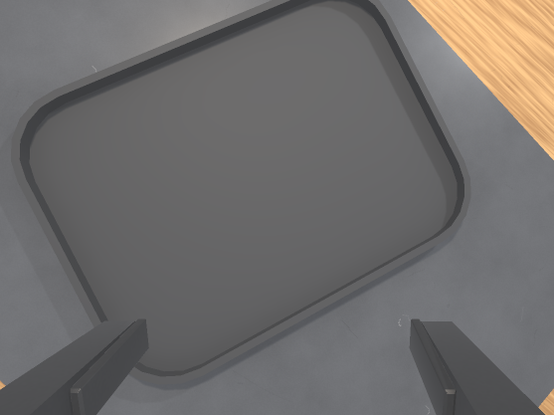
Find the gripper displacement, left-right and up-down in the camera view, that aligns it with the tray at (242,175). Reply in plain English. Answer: 1.6 inches to the left and 0.7 inches up to line up with the tray at (242,175).
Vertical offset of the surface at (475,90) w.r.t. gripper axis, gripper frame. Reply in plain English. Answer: Moving 2.9 inches up aligns it.
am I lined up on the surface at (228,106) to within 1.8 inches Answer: no
